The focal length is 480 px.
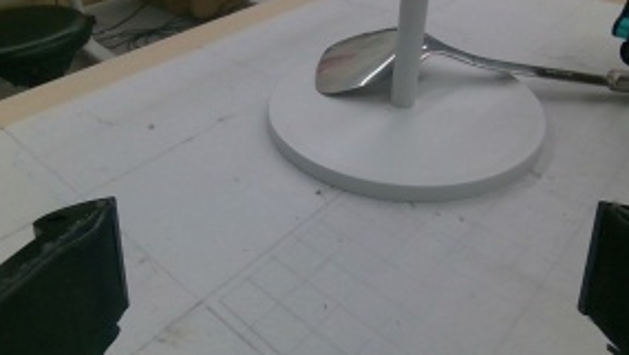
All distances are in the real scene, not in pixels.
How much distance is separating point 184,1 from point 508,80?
2.074m

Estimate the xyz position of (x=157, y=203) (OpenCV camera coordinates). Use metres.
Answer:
(-0.100, 0.017, 0.304)

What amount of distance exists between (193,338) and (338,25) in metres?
0.400

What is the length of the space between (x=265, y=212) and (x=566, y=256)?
174 mm

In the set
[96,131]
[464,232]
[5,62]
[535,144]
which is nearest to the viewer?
[464,232]

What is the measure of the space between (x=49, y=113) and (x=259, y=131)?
18.2 centimetres

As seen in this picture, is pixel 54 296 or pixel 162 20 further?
pixel 162 20

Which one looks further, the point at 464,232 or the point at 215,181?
the point at 215,181

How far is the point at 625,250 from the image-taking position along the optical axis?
3.24 inches

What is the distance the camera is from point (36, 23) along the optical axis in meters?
1.104

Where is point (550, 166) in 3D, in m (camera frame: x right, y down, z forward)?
(0.161, -0.007, 0.331)

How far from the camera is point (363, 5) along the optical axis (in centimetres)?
58.0

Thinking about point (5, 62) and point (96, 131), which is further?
point (5, 62)

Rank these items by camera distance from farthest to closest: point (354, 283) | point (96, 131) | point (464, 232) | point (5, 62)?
point (5, 62)
point (96, 131)
point (464, 232)
point (354, 283)

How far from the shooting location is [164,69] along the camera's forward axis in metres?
0.454

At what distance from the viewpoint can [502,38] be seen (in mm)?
498

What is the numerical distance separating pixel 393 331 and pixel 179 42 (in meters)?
0.391

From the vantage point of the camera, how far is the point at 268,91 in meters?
0.417

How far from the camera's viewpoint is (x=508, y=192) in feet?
1.015

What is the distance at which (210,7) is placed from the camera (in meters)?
2.223

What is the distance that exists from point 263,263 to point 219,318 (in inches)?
1.62

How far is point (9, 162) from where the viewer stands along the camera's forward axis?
34.1cm

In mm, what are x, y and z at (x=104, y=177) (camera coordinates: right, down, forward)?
(-145, 0, 326)
